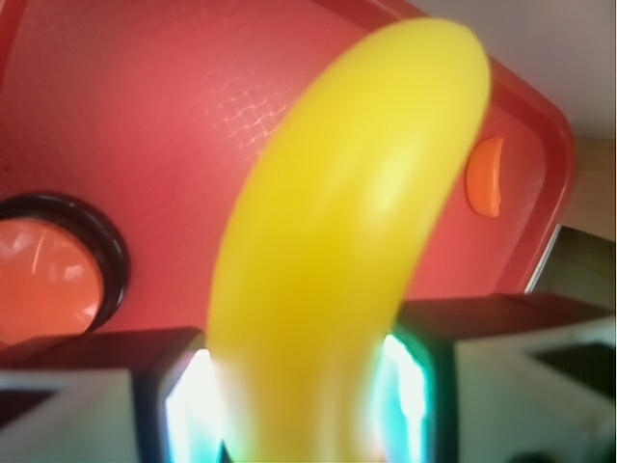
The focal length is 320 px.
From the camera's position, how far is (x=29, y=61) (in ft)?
0.483

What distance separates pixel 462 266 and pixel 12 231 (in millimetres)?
293

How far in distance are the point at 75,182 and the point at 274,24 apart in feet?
0.463

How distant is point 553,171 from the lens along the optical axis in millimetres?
235

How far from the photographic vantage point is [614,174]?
20.3 cm

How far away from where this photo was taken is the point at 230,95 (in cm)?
17.7

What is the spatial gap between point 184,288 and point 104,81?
128 millimetres

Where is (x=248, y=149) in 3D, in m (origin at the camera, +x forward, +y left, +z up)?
(0.188, 0.027, 0.051)

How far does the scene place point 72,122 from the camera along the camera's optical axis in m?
0.162

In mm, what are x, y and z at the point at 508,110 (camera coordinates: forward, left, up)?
(217, -155, 90)

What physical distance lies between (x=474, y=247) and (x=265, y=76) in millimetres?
204

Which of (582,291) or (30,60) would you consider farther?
(582,291)

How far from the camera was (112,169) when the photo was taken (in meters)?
0.174

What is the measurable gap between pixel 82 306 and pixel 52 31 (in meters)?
0.141

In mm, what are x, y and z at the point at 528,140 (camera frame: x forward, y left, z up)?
(232, -181, 74)

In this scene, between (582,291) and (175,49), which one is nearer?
(175,49)

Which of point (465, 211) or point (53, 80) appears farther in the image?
point (465, 211)

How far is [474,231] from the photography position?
24.6cm

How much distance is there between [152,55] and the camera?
16.2cm

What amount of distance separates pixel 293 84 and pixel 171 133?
76 mm

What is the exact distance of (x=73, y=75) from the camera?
0.509 feet
